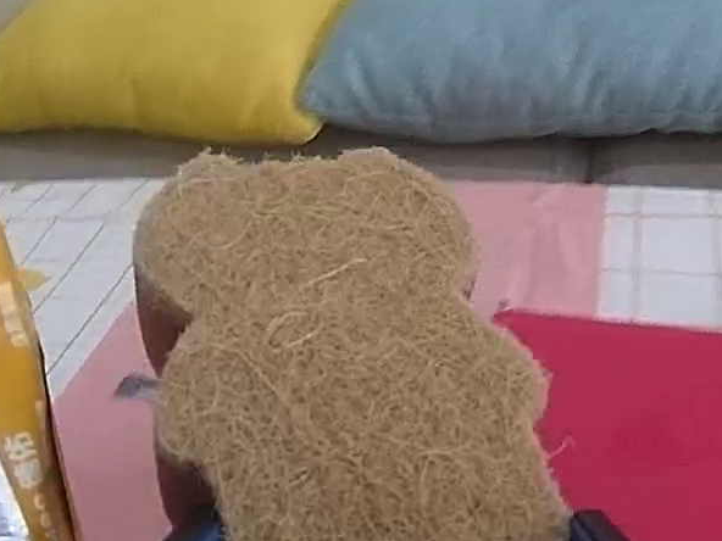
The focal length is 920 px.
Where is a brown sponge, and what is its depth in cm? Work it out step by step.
Position in the image: (351, 418)
Edges: (158, 429), (534, 365)
Span in the image = √((534 - 158)² + (429 - 365)²) = 381 px
True span ≈ 6.3 cm
Depth = focal length · true span / span in the image = 920 · 6.3 / 381 = 15.2 cm
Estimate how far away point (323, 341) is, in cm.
15.5
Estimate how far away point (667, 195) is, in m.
0.58
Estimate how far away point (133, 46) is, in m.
0.74
